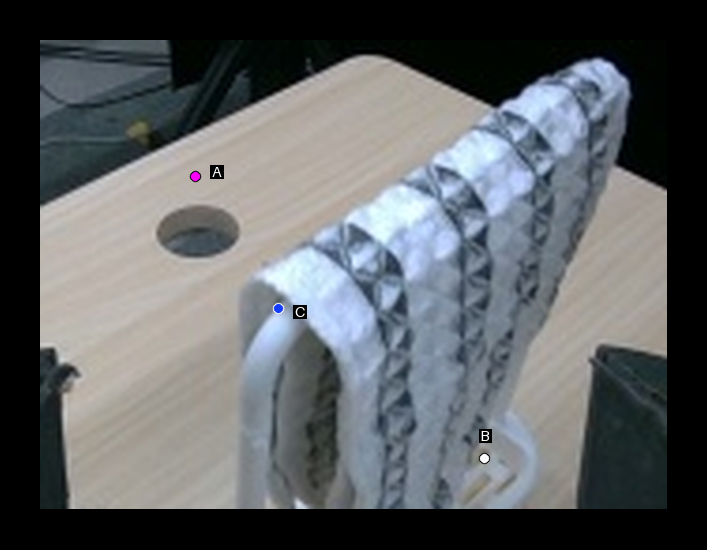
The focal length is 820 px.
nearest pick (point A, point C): point C
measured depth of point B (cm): 37
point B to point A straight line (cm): 27
